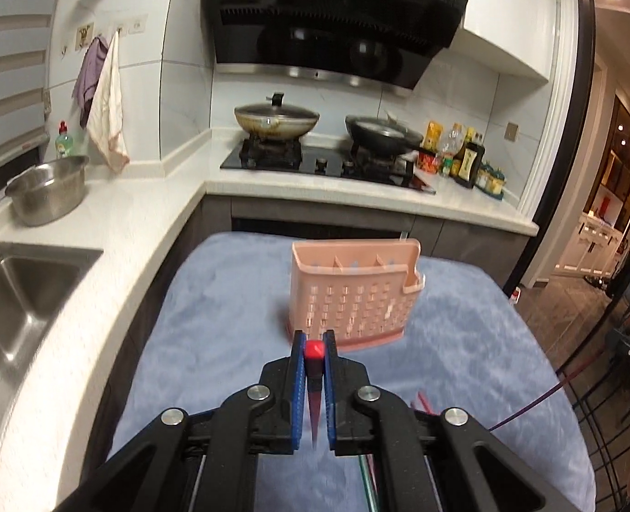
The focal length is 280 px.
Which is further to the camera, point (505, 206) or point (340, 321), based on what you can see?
point (505, 206)

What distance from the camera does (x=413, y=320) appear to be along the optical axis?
18.33 inches

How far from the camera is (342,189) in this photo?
83.1cm

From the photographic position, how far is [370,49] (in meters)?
0.920

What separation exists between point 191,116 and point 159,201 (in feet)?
1.664

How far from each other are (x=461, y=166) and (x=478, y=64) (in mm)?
650

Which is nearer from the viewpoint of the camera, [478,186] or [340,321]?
[340,321]

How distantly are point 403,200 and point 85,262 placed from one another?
861 millimetres

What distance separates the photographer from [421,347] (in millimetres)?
414

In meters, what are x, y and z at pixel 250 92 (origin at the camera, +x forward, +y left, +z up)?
(1.129, 0.299, 0.760)

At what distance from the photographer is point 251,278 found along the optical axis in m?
0.514

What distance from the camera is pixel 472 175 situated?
112.4 cm

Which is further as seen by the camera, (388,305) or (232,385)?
(388,305)

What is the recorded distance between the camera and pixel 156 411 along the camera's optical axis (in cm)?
27.1

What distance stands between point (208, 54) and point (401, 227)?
1.061 m

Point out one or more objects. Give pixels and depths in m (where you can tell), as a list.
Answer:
- blue cloth [231,315]: 0.428 m
- steel pot [47,192]
- bright red chopstick [315,351]
- steel sink [15,297]
- pink perforated utensil holder [355,297]: 0.348 m
- stove [323,162]: 0.923 m

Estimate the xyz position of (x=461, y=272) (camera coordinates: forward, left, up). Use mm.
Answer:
(626, -359, -38)

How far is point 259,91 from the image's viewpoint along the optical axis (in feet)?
3.714
